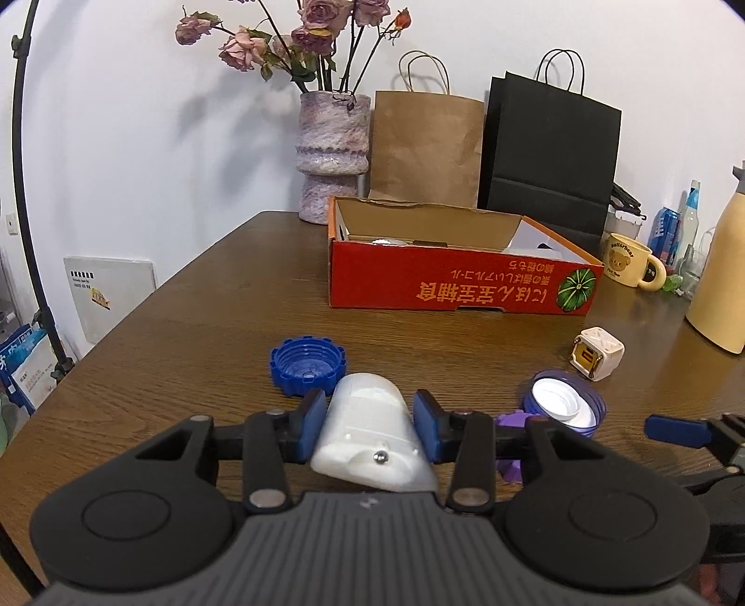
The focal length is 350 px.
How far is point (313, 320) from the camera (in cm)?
32.3
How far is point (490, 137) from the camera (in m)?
0.545
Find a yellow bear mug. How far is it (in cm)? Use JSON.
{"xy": [630, 261], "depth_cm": 50.1}
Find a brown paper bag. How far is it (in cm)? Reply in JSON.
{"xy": [426, 144], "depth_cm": 57.3}
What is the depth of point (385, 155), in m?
0.600
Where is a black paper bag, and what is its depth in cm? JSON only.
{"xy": [552, 157], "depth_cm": 51.5}
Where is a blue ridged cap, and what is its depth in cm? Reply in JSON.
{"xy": [308, 367], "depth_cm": 24.3}
